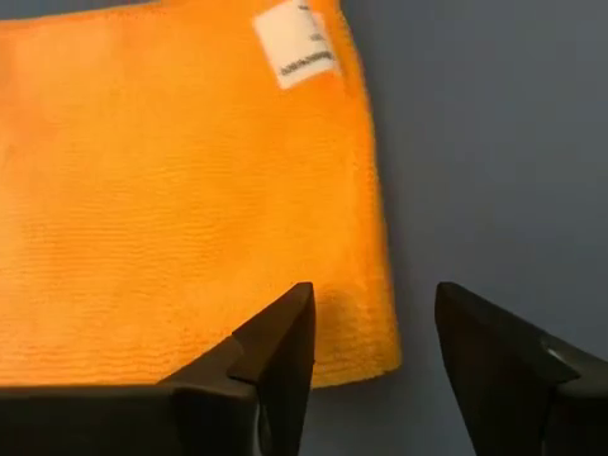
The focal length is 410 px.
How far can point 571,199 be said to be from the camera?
12.7cm

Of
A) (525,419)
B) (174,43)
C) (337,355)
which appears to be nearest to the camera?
(525,419)

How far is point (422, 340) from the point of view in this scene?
0.411ft

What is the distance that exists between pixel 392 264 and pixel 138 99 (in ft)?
0.378

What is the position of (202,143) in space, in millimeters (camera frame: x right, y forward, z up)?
(-36, 151, 30)

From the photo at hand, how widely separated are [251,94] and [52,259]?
91 millimetres

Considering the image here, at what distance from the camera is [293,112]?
0.151 m

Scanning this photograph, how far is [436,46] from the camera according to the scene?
0.496 ft

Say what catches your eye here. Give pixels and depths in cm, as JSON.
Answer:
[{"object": "cloth", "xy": [118, 190], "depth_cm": 15.2}]

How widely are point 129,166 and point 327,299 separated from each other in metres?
0.088

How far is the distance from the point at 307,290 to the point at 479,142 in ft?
0.277

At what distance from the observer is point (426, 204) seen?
0.447 ft

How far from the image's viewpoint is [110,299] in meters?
0.141

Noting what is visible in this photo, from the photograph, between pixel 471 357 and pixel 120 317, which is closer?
pixel 471 357

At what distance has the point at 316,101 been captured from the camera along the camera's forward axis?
15.0 centimetres

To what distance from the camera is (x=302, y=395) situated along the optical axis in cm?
8.9

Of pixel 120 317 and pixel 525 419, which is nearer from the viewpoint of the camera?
pixel 525 419

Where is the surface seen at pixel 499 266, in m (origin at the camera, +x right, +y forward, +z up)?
(0.063, 0.127, -0.012)
